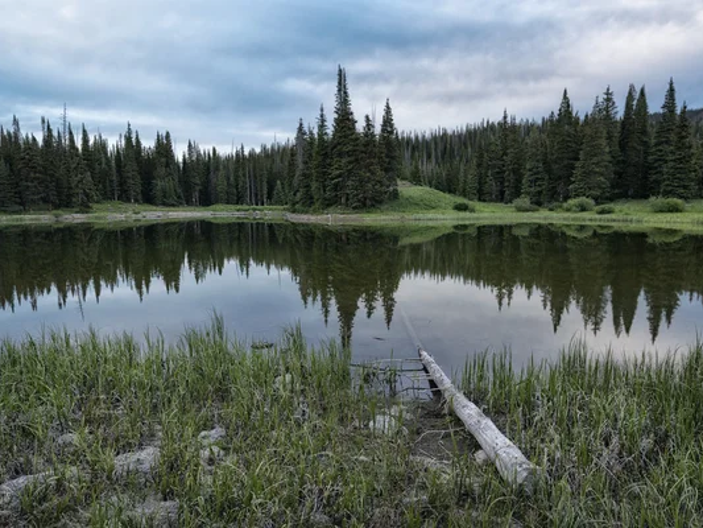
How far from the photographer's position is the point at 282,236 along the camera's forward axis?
1711 inches

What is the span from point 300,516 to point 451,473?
166 centimetres

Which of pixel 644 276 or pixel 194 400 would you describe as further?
pixel 644 276

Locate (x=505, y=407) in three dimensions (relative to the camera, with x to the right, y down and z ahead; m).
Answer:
(2.32, 2.15, 7.08)

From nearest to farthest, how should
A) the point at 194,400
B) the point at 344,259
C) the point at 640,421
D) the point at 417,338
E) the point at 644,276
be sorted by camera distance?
1. the point at 640,421
2. the point at 194,400
3. the point at 417,338
4. the point at 644,276
5. the point at 344,259

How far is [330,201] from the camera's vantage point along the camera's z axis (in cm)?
6895

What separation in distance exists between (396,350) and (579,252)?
21.4 metres

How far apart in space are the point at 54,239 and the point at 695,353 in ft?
145

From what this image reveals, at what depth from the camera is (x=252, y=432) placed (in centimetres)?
597

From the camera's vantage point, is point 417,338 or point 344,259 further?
point 344,259

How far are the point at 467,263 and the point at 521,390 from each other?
18781mm

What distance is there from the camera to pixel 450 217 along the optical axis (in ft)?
216

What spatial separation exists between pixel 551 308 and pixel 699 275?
32.6ft

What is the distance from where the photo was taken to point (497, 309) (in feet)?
49.5

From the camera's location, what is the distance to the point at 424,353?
9.56 meters

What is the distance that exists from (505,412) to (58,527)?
562 cm

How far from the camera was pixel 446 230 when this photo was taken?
48021 millimetres

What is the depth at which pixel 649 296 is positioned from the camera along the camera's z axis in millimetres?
16378

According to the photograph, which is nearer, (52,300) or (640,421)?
(640,421)

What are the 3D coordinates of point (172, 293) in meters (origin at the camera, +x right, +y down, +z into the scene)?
(-6.95, 1.15, 18.30)

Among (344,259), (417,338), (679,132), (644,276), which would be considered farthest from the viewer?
(679,132)

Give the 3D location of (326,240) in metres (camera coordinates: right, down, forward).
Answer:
(-2.00, -1.84, 37.63)

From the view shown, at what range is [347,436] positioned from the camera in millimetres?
6153
